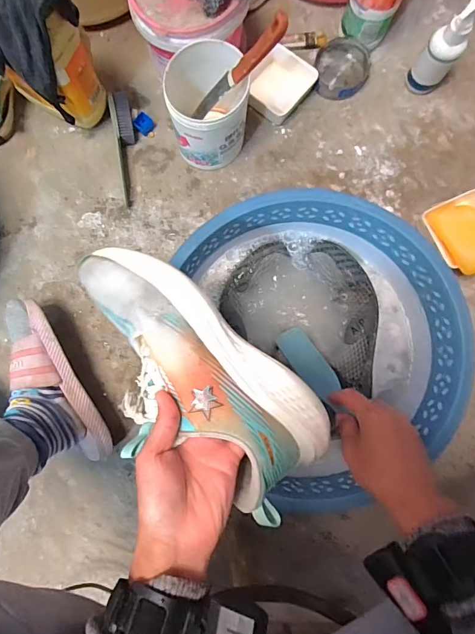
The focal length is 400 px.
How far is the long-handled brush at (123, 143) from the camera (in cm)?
61.0
